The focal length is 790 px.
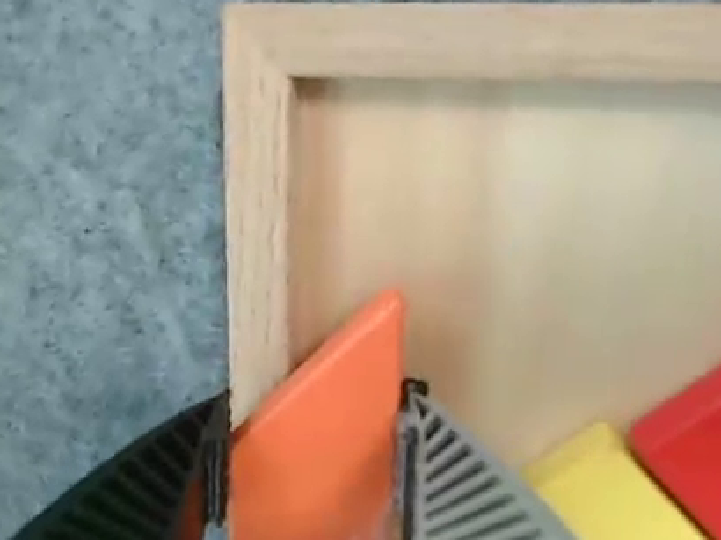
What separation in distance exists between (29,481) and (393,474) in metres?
0.075

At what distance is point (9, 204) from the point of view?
133 millimetres

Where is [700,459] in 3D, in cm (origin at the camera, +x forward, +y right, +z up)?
(12.0, 4.9, -2.7)

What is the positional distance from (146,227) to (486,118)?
57mm

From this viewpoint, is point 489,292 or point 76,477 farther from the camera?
point 76,477

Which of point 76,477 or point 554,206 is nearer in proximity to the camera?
point 554,206

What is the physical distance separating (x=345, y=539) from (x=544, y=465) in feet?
0.110

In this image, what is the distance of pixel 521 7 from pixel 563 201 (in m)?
0.028

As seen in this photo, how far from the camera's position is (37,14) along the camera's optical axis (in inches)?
4.83

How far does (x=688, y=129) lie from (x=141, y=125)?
0.081 metres

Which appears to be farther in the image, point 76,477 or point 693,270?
point 76,477

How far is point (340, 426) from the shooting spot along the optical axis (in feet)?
0.396

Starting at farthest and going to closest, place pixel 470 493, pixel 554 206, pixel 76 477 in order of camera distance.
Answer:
pixel 76 477 → pixel 554 206 → pixel 470 493

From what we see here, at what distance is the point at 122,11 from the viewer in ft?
0.397

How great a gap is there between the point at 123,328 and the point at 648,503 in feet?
0.292

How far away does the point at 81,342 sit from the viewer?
0.139 meters

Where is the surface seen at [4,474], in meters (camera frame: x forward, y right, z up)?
(0.150, -0.070, -0.040)

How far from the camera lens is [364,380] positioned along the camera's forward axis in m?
0.118

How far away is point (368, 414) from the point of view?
120 mm

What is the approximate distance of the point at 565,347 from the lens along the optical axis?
12.6cm

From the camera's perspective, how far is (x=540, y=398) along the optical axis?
128mm

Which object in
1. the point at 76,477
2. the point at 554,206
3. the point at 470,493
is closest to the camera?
the point at 470,493

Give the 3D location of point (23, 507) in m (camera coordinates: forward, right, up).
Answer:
(0.151, -0.067, -0.047)
